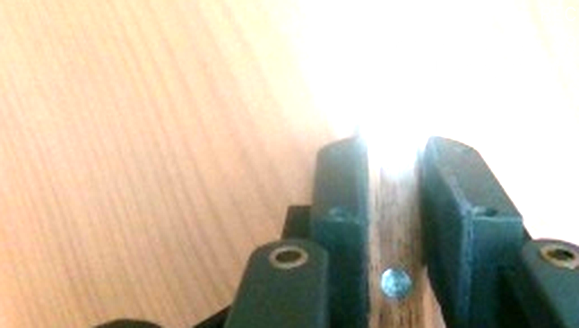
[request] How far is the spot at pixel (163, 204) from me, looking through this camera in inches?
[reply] 4.7 inches
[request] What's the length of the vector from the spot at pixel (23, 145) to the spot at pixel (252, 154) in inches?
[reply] 2.2 inches
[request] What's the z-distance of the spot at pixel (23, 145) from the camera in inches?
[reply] 5.0 inches
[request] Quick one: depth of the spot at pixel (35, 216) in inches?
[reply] 4.9 inches
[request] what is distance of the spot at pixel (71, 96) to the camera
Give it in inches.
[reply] 5.0 inches
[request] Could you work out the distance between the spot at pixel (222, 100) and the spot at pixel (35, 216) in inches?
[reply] 2.0 inches
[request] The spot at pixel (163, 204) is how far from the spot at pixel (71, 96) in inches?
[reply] 1.4 inches
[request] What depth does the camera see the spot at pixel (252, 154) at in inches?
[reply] 4.6 inches
